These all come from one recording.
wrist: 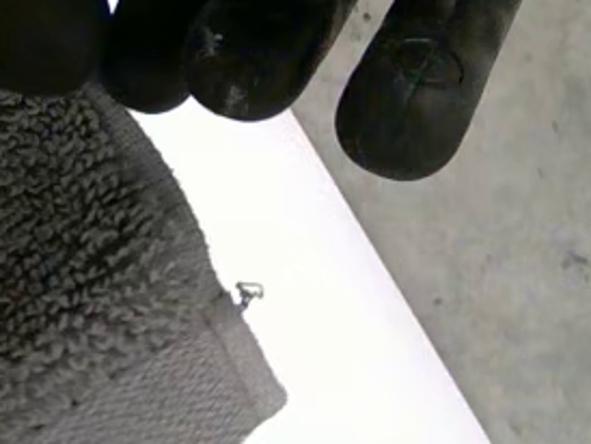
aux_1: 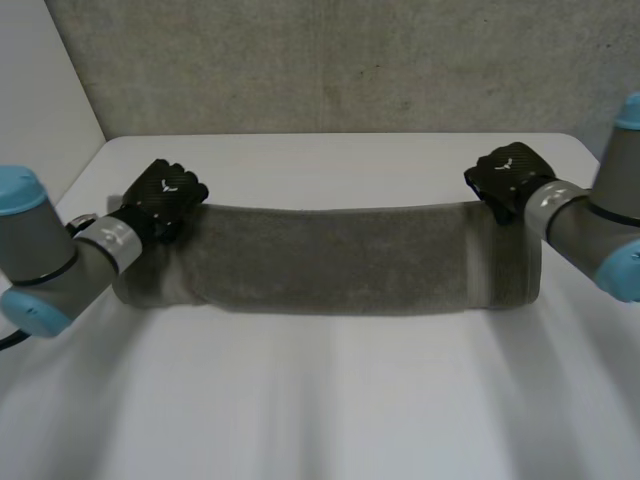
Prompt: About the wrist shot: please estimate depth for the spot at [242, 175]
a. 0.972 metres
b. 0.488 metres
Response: b

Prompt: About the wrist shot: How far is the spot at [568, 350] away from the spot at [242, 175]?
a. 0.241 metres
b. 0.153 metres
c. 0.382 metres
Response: a

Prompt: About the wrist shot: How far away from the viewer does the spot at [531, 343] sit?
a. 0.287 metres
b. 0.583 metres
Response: b

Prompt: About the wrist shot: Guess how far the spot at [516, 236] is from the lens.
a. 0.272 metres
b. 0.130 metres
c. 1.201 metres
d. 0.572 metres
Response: d

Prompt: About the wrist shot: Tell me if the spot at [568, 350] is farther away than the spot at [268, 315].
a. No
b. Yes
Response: b

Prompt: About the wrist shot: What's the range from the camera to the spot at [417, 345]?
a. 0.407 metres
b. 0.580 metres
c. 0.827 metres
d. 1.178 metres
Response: b

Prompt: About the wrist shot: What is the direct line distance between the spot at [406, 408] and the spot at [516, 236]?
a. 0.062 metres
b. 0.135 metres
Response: b

